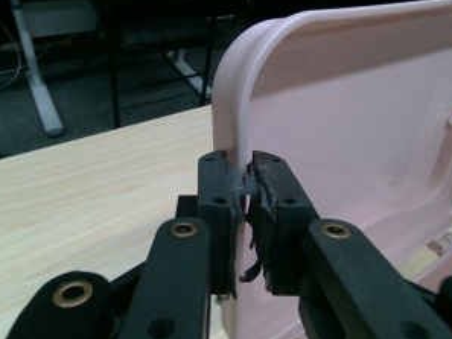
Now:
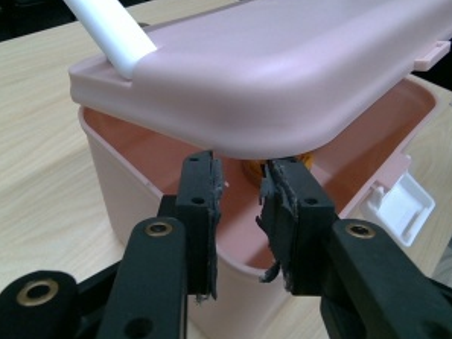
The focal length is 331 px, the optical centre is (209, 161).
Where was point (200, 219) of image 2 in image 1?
on the gripper
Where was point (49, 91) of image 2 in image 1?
[162, 210]
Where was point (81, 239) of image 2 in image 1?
out of view
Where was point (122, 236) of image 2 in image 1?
out of view
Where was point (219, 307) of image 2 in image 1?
out of view
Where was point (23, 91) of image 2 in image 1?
[136, 205]
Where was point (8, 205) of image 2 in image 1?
out of view
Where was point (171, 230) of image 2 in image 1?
on the gripper
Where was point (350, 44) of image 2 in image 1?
out of view
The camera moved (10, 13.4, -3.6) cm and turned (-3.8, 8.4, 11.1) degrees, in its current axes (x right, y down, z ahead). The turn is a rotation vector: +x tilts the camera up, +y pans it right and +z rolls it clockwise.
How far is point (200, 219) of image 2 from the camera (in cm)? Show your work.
In image 1: it moves with the camera, so can't triangulate
Estimated depth: about 7.6 cm
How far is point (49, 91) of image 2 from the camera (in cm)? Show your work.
In image 1: (162, 210)
Lens distortion: small
Corrected for the turn = (162, 210) rotated by (3.8, -8.4, -11.1) degrees = (121, 202)
Shift in y = 202 - 91 = 111 px
Pixels from centre = 202 - 161 = 41 px
Depth = (focal length * move down - pixels from centre * move ahead) / shift = (331 * 13.4 - 41 * (-3.6)) / 111 = (4435.4 - (-147.6)) / 111 = 4583 / 111 = 41.3 cm
